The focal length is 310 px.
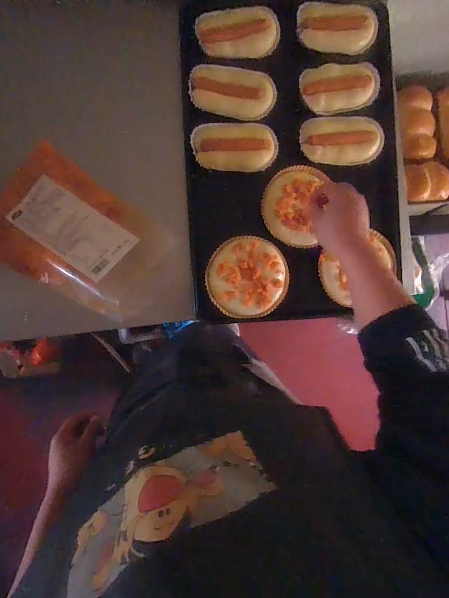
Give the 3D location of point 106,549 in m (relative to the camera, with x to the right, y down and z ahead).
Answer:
(-0.085, 0.181, 0.220)

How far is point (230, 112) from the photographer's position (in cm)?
56.7

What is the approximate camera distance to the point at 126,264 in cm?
58.0

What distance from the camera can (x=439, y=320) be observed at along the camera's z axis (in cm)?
157.5

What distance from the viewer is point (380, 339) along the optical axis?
0.397 m

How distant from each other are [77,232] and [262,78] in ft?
1.400

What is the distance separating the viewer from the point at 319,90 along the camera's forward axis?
0.580m

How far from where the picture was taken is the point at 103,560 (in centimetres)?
21.3

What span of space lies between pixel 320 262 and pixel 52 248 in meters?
0.464

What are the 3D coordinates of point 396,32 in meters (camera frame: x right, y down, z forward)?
(0.389, -0.603, 0.692)

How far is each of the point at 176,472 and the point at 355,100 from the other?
682mm

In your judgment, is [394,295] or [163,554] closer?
[163,554]

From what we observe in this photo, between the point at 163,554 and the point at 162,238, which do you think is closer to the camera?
the point at 163,554

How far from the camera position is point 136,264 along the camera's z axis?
23.52 inches

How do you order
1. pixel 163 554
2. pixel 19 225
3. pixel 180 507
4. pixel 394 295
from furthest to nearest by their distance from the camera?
pixel 19 225
pixel 394 295
pixel 180 507
pixel 163 554

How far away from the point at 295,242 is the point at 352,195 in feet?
0.459

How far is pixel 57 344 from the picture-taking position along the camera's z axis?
1.002 metres

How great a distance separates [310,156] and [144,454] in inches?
22.00

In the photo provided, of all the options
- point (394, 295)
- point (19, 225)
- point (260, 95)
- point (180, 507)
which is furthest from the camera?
point (260, 95)

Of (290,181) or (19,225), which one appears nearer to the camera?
(19,225)

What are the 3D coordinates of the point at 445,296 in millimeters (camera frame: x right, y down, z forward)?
(1144, -12, 1583)

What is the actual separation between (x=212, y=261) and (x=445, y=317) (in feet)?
5.097

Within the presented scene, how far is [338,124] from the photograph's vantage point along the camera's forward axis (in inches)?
22.76
